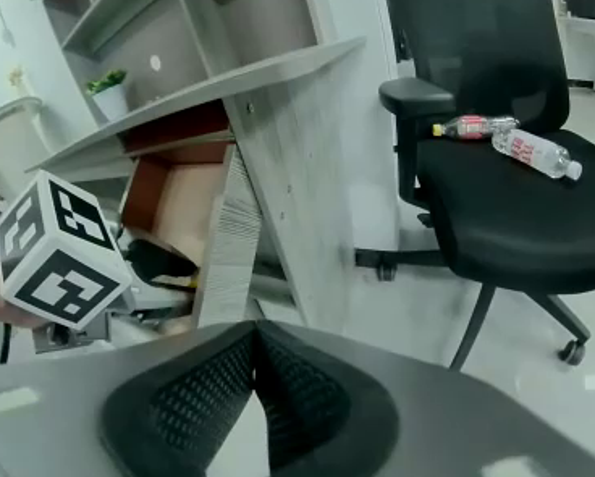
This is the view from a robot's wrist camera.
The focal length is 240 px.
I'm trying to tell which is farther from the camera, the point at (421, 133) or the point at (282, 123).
The point at (421, 133).
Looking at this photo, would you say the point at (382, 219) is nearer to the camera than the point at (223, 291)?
No
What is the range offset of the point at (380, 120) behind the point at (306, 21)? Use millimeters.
Something like 112 millimetres.
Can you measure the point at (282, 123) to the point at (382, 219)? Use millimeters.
Estimated: 512 millimetres.
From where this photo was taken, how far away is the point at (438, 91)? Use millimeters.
Looks like 259 millimetres.
